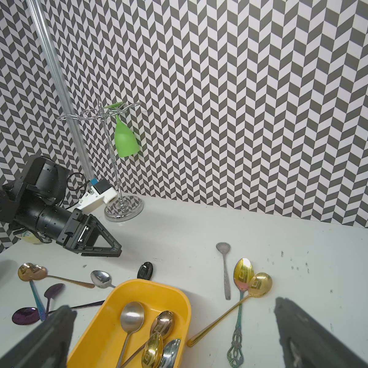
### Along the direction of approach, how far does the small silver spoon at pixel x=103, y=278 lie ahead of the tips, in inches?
11.4

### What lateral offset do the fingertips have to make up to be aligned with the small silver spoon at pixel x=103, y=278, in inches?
5.8 to the left

